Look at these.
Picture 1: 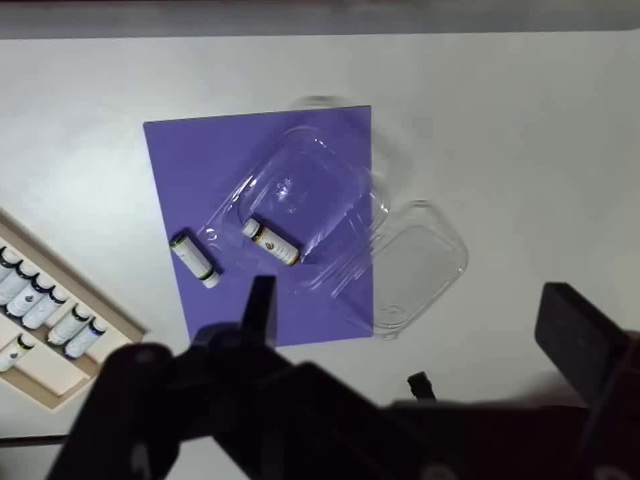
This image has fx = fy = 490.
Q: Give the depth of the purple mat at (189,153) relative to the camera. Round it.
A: 57 cm
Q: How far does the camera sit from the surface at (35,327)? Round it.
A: 64 cm
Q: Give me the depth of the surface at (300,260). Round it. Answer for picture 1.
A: 64 cm
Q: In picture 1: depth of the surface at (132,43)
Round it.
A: 52 cm
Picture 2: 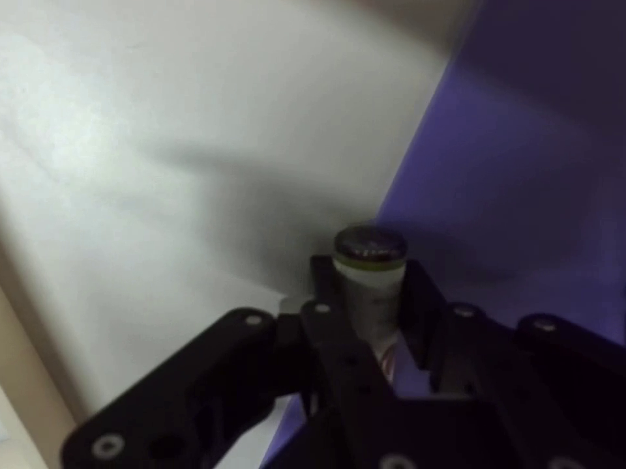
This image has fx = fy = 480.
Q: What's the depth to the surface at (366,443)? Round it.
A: 7 cm
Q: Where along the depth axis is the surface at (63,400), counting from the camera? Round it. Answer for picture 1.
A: 70 cm
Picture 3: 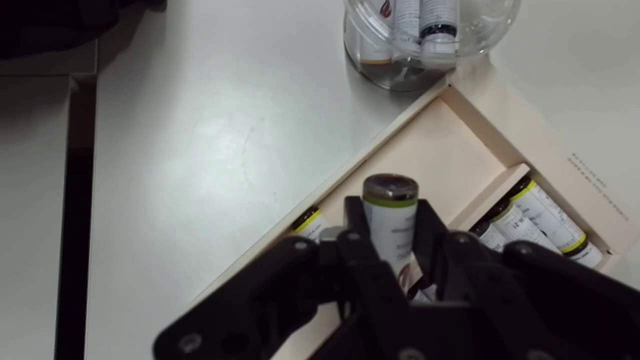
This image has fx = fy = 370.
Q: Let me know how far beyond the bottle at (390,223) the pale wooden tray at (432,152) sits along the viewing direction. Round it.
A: 14 cm
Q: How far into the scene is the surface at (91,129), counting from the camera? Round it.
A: 29 cm
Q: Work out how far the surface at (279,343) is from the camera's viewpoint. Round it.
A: 11 cm
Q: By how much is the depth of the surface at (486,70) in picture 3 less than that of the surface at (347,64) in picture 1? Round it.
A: 26 cm
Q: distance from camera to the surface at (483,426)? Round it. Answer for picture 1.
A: 9 cm
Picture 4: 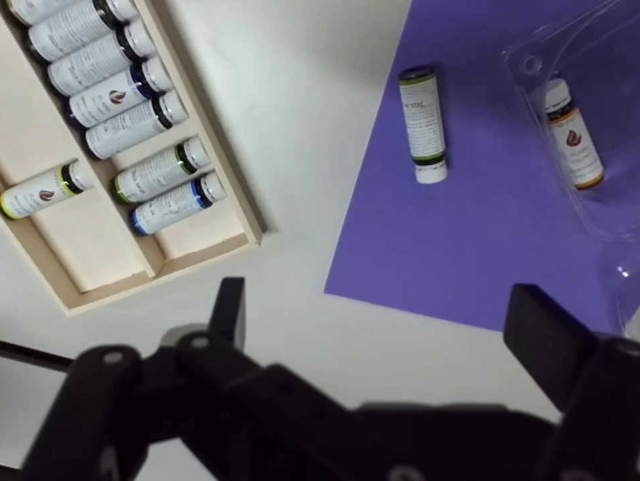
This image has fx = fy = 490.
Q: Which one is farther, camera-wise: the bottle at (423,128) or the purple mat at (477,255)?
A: The purple mat
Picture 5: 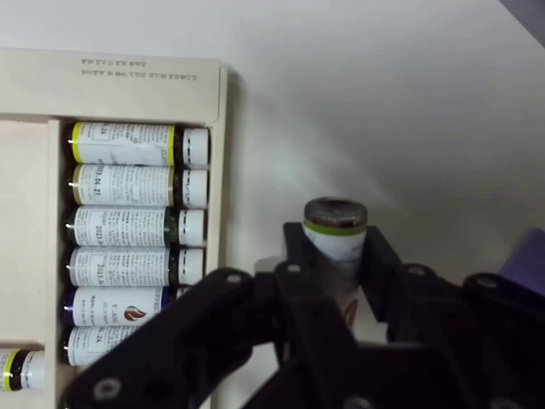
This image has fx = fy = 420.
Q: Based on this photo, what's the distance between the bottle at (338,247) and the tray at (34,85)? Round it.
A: 19 cm
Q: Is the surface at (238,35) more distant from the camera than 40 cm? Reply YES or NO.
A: NO
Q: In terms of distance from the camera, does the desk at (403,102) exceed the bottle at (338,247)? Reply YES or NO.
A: YES
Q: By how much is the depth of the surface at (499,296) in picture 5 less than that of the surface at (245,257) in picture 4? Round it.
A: 29 cm
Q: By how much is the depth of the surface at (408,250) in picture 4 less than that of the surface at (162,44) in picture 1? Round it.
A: 12 cm
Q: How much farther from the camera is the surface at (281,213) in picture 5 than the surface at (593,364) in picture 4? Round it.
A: 16 cm
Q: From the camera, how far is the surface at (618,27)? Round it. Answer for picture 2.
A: 16 cm
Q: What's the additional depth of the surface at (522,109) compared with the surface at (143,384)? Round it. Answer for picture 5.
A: 20 cm
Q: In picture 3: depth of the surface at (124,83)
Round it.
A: 29 cm
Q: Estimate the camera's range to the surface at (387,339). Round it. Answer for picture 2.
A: 16 cm
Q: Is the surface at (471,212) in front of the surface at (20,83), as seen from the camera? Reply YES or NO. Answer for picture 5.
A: NO
